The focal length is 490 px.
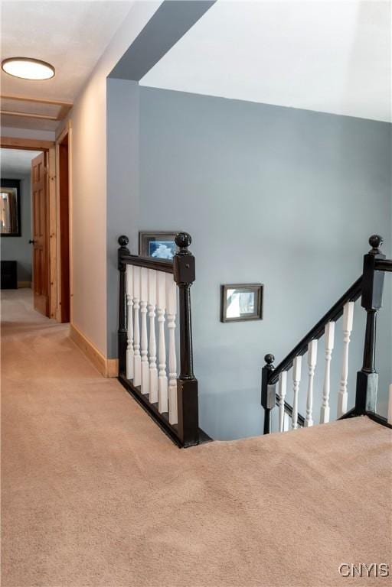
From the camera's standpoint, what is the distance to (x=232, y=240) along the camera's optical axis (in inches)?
175

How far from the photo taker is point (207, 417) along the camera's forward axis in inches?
172

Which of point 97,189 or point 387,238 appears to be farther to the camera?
point 387,238

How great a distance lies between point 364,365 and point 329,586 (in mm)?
1455

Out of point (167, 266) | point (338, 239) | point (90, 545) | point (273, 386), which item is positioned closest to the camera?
point (90, 545)

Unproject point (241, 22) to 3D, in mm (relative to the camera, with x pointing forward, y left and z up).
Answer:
(2865, -269, 1602)

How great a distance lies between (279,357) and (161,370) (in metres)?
2.37

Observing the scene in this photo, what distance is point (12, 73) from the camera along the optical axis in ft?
11.6

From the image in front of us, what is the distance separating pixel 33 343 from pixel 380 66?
143 inches

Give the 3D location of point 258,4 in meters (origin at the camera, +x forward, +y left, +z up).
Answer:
(2.65, -0.34, 1.58)

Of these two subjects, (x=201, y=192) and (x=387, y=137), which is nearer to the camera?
(x=201, y=192)

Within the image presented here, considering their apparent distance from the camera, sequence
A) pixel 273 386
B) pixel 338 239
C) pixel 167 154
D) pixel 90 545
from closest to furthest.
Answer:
pixel 90 545, pixel 273 386, pixel 167 154, pixel 338 239

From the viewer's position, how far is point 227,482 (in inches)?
72.4

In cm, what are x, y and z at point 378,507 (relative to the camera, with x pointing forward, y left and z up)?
(169, -63, -74)

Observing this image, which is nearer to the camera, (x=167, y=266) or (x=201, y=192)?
(x=167, y=266)

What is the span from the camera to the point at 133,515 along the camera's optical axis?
1646mm

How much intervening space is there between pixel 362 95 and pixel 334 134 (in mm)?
616

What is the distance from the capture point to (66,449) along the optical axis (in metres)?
2.19

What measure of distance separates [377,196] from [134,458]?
4.18m

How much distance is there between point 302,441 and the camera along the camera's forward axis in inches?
86.9

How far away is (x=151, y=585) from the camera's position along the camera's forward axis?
1.32 metres

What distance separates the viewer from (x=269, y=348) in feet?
15.3

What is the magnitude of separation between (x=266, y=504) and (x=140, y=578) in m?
0.53
